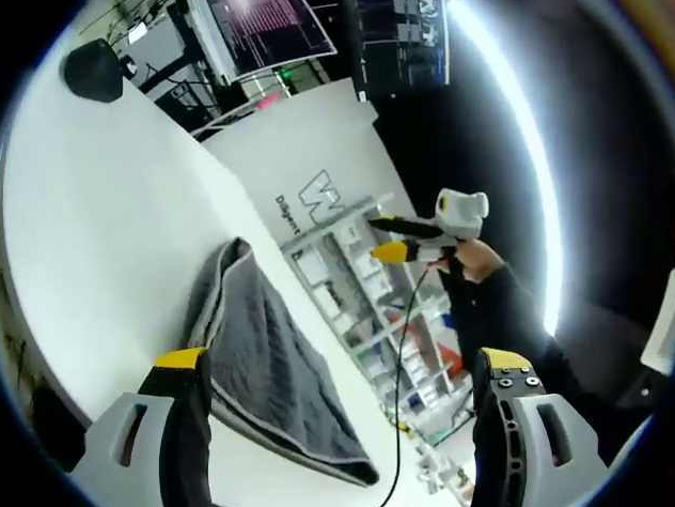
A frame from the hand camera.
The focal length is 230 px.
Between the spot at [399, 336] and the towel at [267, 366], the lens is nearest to the towel at [267, 366].
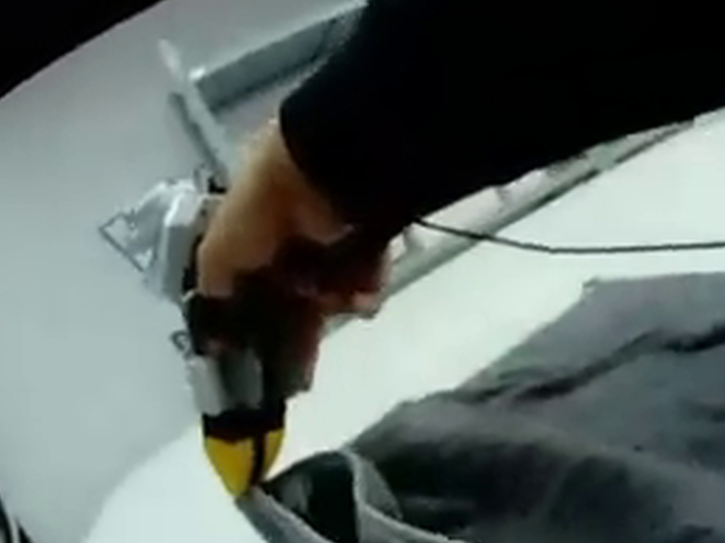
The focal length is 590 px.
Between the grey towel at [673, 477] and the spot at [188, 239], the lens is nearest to the grey towel at [673, 477].
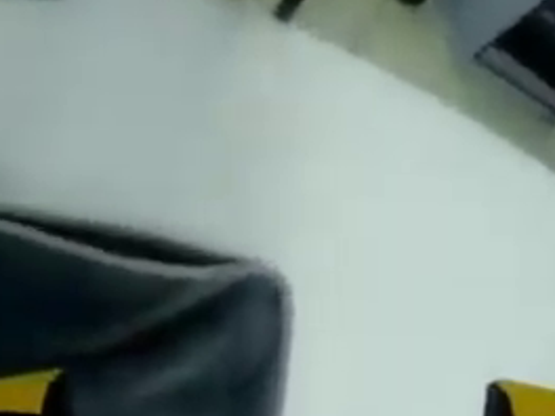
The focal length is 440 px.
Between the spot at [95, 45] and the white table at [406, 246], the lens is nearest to the spot at [95, 45].
